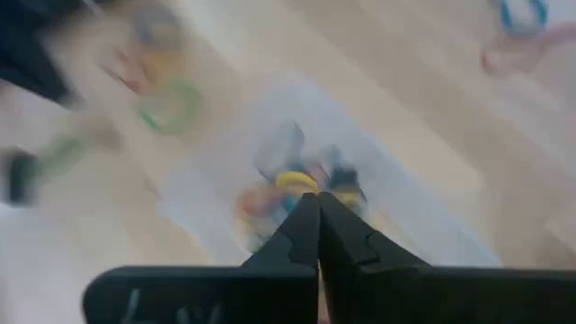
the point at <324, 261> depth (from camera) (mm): 88
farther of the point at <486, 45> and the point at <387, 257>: point at <486, 45>
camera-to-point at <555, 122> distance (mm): 249
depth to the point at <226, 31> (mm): 347
